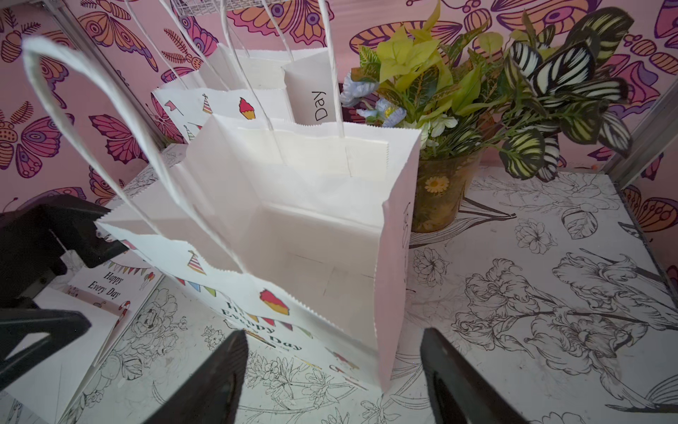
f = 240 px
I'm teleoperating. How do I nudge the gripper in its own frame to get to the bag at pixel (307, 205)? Left 33 millimetres, down 38 millimetres, forward 196 millimetres
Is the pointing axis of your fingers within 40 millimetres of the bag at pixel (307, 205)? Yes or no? No
